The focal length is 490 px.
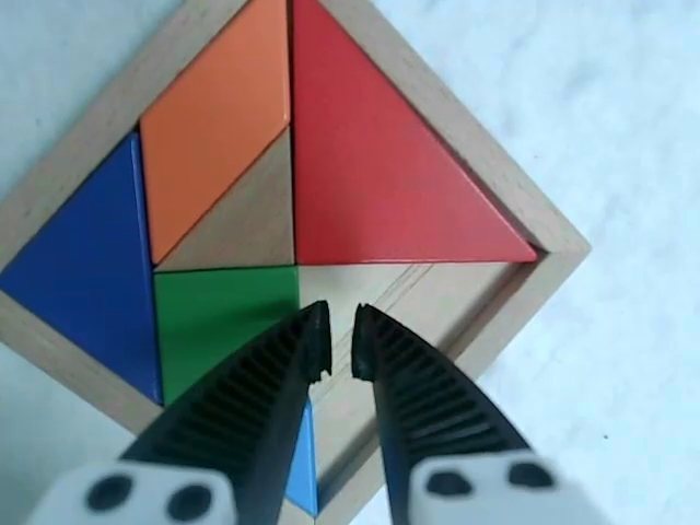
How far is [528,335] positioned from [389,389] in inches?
2.92

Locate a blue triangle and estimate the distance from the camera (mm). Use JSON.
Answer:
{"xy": [82, 268], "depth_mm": 119}

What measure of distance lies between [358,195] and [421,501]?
0.260 ft

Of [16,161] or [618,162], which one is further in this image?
[618,162]

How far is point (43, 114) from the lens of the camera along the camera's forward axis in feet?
0.399

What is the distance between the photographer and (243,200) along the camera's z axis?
0.123 metres

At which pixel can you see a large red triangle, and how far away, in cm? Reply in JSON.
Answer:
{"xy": [372, 164], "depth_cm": 12.8}

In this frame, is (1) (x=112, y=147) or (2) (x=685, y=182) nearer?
(1) (x=112, y=147)

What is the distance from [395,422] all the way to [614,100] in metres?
0.120

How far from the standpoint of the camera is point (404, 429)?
8.6 centimetres

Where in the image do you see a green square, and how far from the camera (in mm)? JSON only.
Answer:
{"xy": [213, 322], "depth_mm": 125}

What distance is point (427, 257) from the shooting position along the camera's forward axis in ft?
0.442

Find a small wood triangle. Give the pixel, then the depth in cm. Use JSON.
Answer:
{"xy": [241, 224], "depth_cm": 12.4}

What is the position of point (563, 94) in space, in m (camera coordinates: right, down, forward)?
(0.060, -0.049, 0.146)

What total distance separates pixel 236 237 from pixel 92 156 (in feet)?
0.124

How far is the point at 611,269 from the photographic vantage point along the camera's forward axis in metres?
0.156

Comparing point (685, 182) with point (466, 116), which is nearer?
point (466, 116)

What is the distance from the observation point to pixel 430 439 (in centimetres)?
8.3

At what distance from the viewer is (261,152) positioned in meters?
0.123

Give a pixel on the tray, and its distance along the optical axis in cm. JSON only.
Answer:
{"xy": [481, 164], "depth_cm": 13.4}

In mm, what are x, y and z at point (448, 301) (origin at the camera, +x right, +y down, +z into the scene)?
(26, 11, 145)

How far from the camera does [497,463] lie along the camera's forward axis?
0.076 metres
